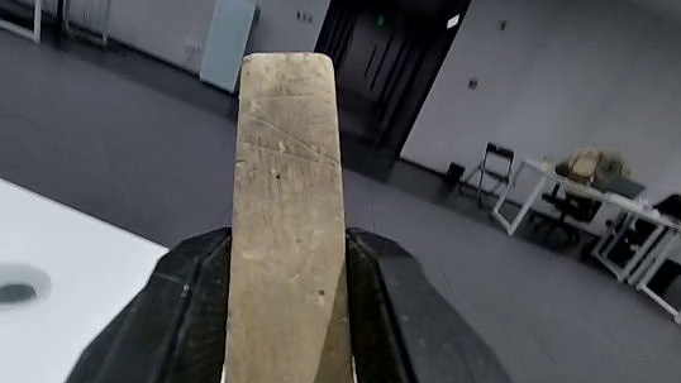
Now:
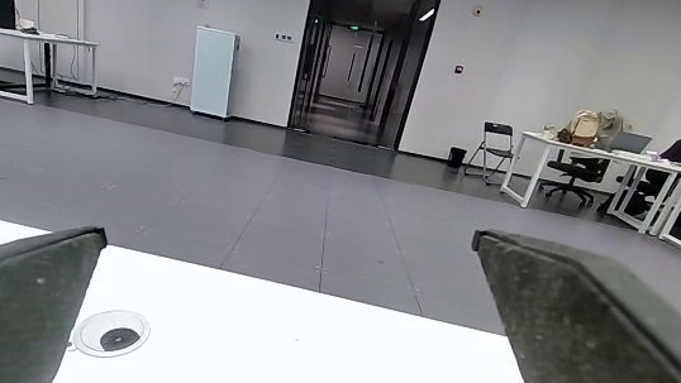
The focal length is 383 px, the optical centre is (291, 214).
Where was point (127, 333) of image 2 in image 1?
[25, 290]
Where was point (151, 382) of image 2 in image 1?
[31, 343]
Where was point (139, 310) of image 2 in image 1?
[48, 269]
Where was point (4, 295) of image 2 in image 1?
on the gripper
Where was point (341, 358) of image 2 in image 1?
hidden
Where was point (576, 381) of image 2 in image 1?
on the gripper
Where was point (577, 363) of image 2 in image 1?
on the gripper
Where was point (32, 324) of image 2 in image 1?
on the gripper
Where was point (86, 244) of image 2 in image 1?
on the gripper
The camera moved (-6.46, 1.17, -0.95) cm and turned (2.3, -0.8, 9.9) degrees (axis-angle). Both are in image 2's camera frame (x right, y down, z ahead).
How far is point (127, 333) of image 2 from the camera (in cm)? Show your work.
Match in image 1: (25, 290)
Lens distortion: small
With the camera's turn undone = (25, 290) rotated by (-2.3, 0.8, -9.9) degrees = (48, 350)
Disparity in x = 48 - 127 = -79 px
Pixels from centre = 48 - 291 = -243 px
Depth = (focal length * move right - pixels from centre * move ahead) / disparity = (383 * (-6.46) - (-243) * (-0.95)) / (-79) = (-2474.18 - 230.85) / (-79) = -2705.03 / (-79) = 34.2 cm
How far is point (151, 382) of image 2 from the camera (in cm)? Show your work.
Match in image 1: (31, 343)
Lens distortion: small
With the camera's turn undone = (31, 343) rotated by (-2.3, 0.8, -9.9) degrees = (62, 402)
Disparity in x = 62 - 151 = -89 px
Pixels from centre = 62 - 291 = -229 px
Depth = (focal length * move right - pixels from centre * move ahead) / disparity = (383 * (-6.46) - (-229) * (-0.95)) / (-89) = (-2474.18 - 217.55) / (-89) = -2691.73 / (-89) = 30.2 cm
